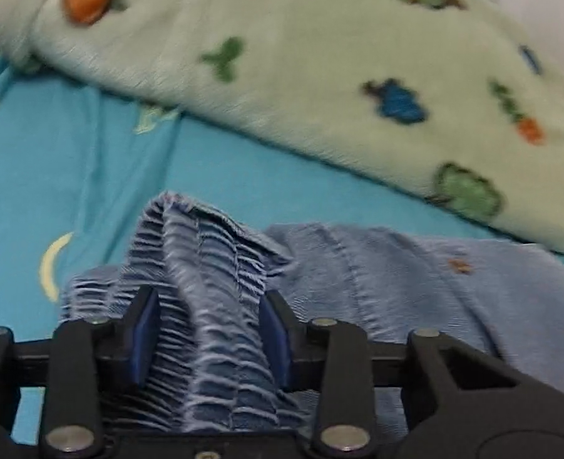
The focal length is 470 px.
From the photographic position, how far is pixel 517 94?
454 millimetres

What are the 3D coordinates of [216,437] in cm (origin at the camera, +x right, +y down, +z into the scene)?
(-0.9, 3.0, 6.2)

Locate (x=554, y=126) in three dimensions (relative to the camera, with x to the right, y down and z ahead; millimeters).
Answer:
(316, -107, 458)

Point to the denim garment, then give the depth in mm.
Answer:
[480, 301], 193 mm

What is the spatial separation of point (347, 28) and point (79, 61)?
0.812 ft

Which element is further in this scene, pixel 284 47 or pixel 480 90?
pixel 480 90

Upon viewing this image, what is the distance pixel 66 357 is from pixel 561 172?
485mm

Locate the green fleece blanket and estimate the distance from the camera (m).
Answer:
(292, 13), 0.390 m

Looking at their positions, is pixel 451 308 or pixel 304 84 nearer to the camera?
pixel 451 308

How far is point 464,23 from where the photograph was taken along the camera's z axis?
0.453 meters

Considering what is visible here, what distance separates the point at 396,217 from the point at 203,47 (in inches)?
8.55

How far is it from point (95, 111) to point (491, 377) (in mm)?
365

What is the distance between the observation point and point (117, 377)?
0.308 feet

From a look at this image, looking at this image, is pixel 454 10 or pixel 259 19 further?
pixel 454 10

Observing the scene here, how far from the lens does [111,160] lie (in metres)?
0.341

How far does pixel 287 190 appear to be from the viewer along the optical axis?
367mm

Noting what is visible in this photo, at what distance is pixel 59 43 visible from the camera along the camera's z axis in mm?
355

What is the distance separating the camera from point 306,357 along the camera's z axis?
10.2 centimetres

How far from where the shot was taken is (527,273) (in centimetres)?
22.1
